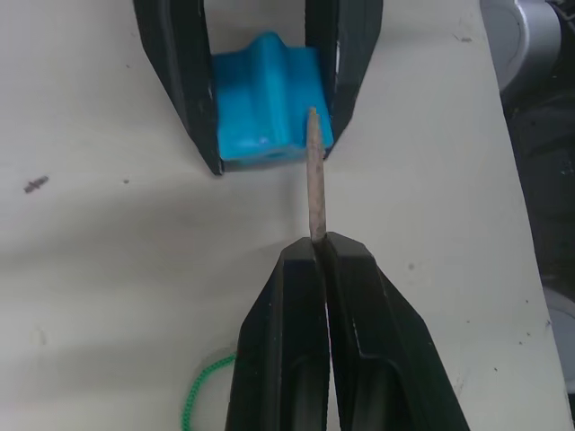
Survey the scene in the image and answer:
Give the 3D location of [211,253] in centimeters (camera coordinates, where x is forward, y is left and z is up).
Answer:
(10.9, 2.3, -1.2)

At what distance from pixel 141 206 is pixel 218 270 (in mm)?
31

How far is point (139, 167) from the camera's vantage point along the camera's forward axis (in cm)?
10.9

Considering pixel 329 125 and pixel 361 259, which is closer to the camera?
pixel 361 259

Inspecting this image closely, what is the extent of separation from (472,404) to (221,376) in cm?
8.4

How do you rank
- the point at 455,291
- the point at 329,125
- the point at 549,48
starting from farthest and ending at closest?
1. the point at 549,48
2. the point at 455,291
3. the point at 329,125

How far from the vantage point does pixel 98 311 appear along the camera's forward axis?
0.337 feet

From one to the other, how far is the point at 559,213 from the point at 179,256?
0.917 feet

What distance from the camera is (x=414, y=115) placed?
12.6cm

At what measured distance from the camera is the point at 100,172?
0.108 metres

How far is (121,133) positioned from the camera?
0.110 metres

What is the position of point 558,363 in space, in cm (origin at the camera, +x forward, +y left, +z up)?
(12.3, -9.6, -5.3)

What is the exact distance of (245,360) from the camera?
61mm

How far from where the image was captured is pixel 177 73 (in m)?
0.084

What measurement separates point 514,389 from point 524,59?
0.249m

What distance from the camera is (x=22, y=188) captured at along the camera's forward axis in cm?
10.4

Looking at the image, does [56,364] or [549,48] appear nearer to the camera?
[56,364]
